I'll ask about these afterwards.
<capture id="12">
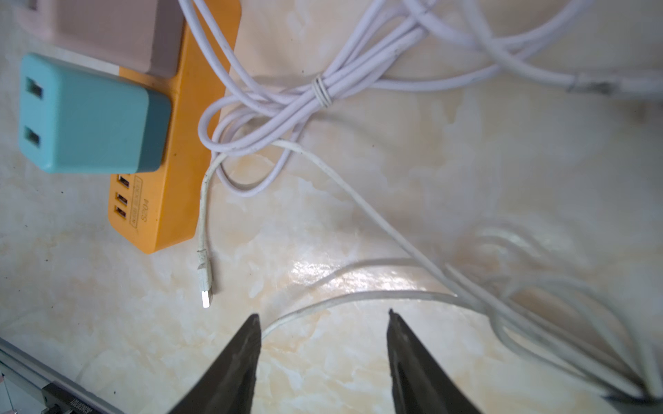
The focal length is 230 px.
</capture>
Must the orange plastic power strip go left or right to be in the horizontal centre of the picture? right
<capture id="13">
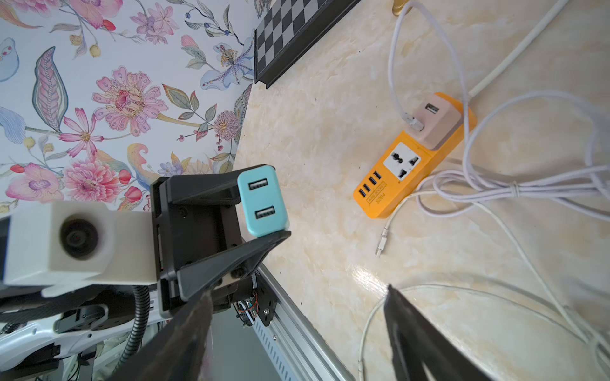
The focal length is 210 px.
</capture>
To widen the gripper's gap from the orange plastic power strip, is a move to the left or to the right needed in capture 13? left
